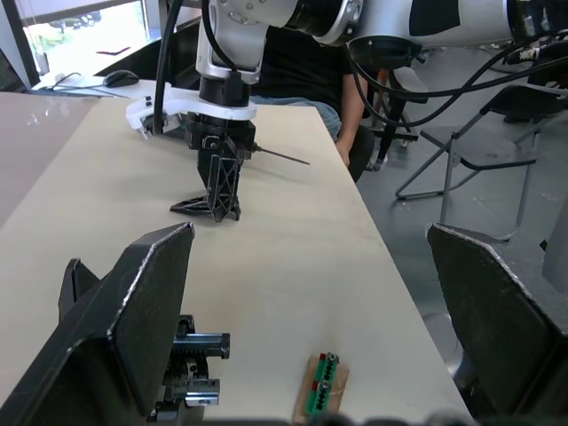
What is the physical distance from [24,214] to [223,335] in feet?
0.92

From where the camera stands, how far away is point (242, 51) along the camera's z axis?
1.038 feet

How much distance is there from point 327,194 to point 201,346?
0.882ft

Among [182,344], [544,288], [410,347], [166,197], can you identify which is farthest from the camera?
[166,197]

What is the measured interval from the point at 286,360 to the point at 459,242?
192 mm

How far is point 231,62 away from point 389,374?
0.28m

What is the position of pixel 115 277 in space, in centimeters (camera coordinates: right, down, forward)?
(-3.2, 1.3, 6.8)

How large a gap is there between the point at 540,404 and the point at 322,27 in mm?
310

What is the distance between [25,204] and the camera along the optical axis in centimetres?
35.7

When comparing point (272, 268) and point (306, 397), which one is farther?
point (272, 268)

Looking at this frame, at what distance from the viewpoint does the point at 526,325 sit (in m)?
0.06

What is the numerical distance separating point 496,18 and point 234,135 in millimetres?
230

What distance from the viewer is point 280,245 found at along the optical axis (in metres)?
0.34

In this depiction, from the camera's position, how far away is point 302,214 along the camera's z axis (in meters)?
0.39

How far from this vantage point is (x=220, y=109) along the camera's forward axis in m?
0.32

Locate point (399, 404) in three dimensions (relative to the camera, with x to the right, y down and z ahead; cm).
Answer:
(7.7, 12.6, 23.0)

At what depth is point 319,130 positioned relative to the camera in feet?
1.84

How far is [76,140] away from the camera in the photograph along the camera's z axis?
47.2 cm

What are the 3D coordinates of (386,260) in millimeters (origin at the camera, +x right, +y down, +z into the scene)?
(97, 45, 333)

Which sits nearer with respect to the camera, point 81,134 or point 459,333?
point 459,333

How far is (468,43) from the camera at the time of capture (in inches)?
11.13

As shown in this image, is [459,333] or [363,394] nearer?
[459,333]

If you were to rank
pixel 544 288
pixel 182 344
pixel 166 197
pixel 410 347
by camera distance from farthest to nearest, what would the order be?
1. pixel 166 197
2. pixel 410 347
3. pixel 182 344
4. pixel 544 288
